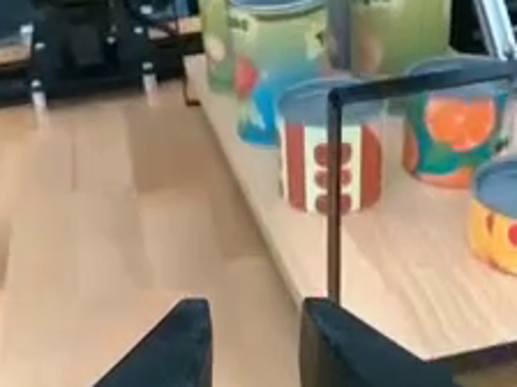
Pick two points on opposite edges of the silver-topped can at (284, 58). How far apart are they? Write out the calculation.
Real span ≈ 5.8 cm
Edges: (237, 62), (329, 55)
Span in pixels = √((329 − 237)² + (62 − 55)²) = 92 px
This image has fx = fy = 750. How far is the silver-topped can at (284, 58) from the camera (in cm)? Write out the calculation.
Distance = focal length × real span / span in pixels = 750 × 5.8 / 92 = 47.3 cm
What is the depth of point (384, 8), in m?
0.486
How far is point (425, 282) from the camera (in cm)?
36.9
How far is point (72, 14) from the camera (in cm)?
70.0
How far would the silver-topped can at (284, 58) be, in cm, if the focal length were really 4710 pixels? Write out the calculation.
Distance = focal length × real span / span in pixels = 4710 × 5.8 / 92 = 296.9 cm
